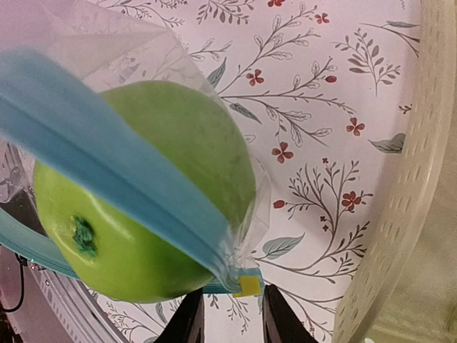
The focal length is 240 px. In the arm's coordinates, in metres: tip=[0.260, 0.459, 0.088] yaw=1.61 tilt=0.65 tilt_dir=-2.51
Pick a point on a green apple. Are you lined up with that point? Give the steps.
Green apple: at (136, 254)
Going straight down, the gripper lands at: (275, 251)
Error right in the image ≈ -0.008 m
Error up in the image ≈ 0.027 m
Image right, in the arm's axes = (cos(yaw), sin(yaw)) = (cos(1.61), sin(1.61)) = (-0.039, 0.999)
Image up, in the arm's axes = (-sin(yaw), cos(yaw)) = (-0.999, -0.039)
Move = error right · image right + error up · image up = -0.008 · (-0.039, 0.999) + 0.027 · (-0.999, -0.039) = (-0.027, -0.009) m
New position = tip + move = (0.260, 0.459) + (-0.027, -0.009) = (0.233, 0.450) m
Length of the move = √((-0.027)² + (-0.009)²) = 0.028 m
Lined up (within 0.02 m)? 0.028 ≥ 0.02, so no
